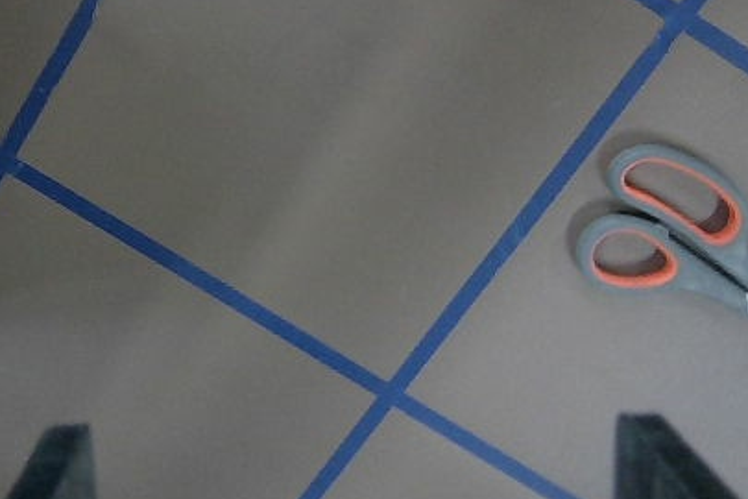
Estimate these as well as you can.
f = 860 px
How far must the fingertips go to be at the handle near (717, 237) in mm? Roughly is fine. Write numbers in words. three hundred twenty-five millimetres
